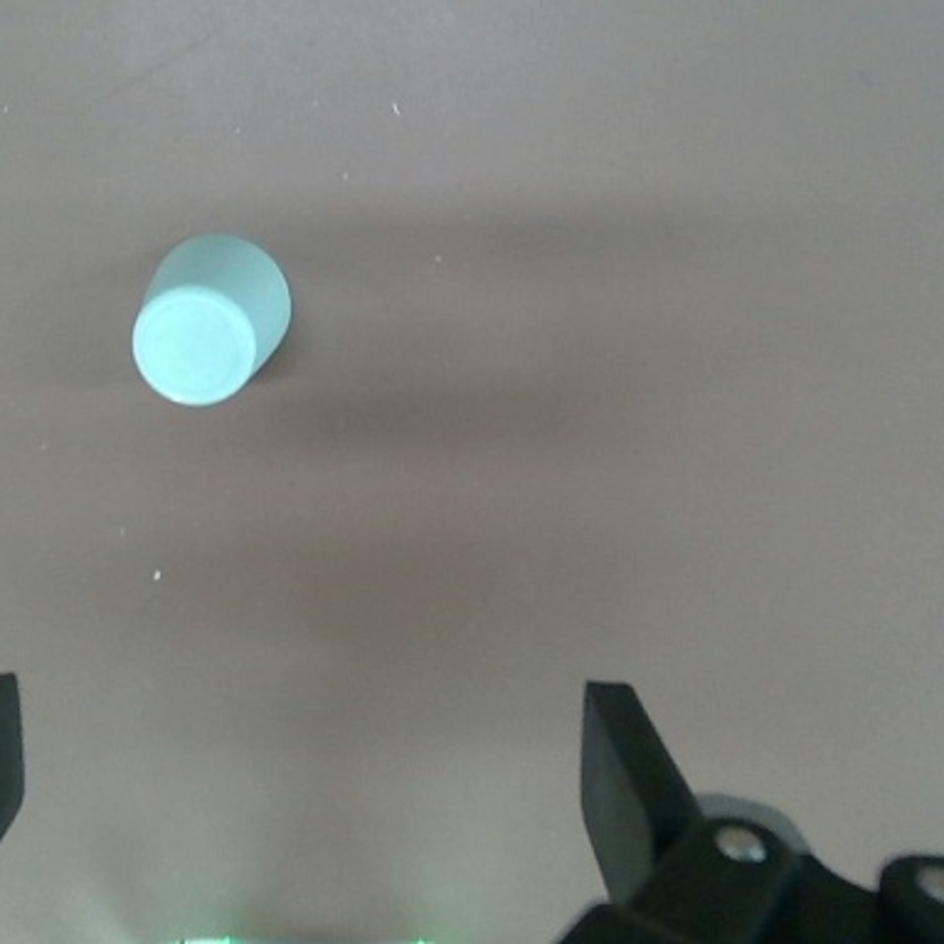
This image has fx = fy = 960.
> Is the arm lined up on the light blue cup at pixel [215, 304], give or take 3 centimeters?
no
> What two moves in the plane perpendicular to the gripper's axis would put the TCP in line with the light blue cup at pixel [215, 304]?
0.057 meters to the left, 0.052 meters up
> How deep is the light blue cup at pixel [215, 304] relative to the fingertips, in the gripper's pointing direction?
0.271 meters
